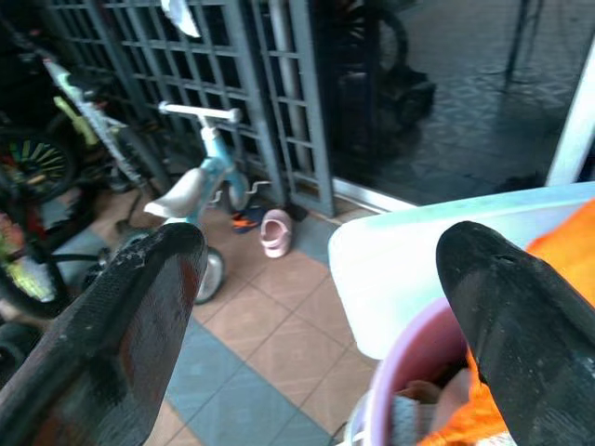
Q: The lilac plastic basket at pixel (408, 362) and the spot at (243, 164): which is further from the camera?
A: spot at (243, 164)
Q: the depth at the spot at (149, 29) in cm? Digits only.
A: 128.5
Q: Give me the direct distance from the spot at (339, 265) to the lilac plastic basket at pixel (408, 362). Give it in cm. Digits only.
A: 10.3
